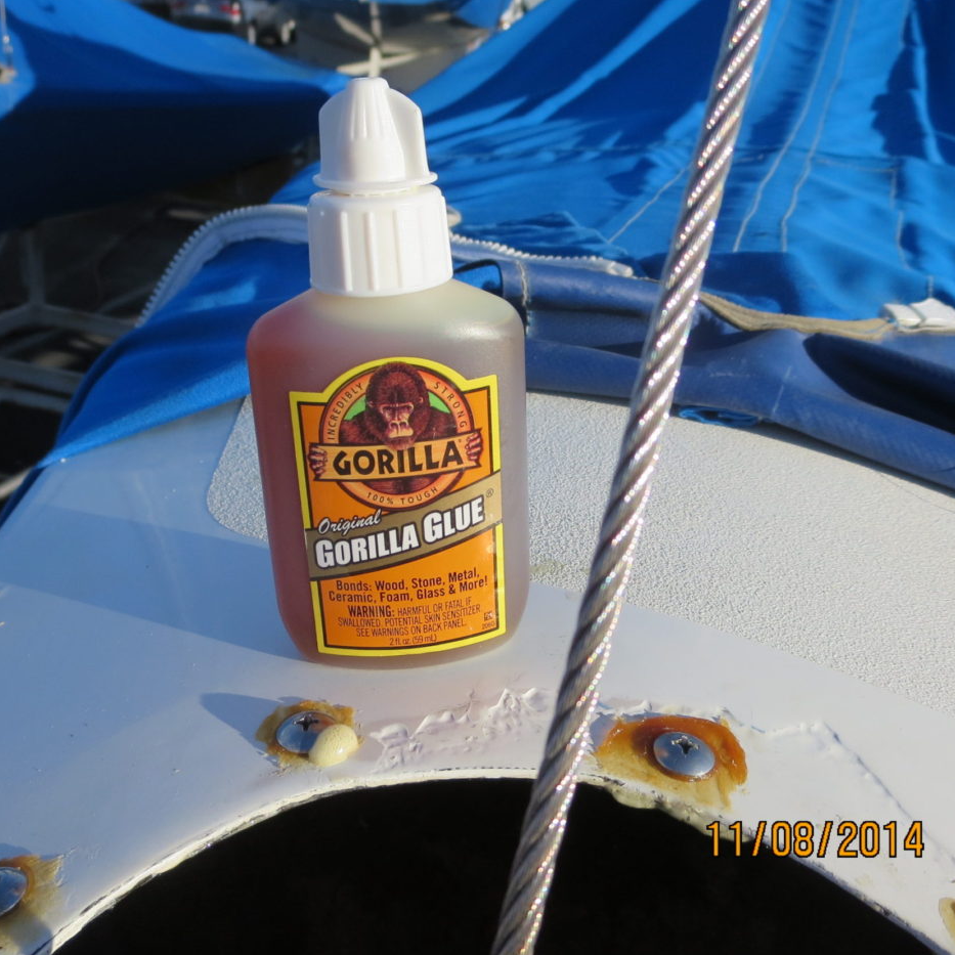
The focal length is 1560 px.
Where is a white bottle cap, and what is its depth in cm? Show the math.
Location: (376, 198)
Edges: (365, 78), (385, 295)
Span in the image = √((385 - 365)² + (295 - 78)²) = 218 px
True span ≈ 4.3 cm
Depth = focal length × true span / span in the image = 1560 × 4.3 / 218 = 30.8 cm
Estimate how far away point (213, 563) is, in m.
0.39
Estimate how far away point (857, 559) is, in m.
0.39
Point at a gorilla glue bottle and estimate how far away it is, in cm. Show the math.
Location: (389, 415)
Edges: (367, 78), (407, 662)
Span in the image = √((407 - 367)² + (662 - 78)²) = 585 px
True span ≈ 11.9 cm
Depth = focal length × true span / span in the image = 1560 × 11.9 / 585 = 31.7 cm
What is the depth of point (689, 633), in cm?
36.0
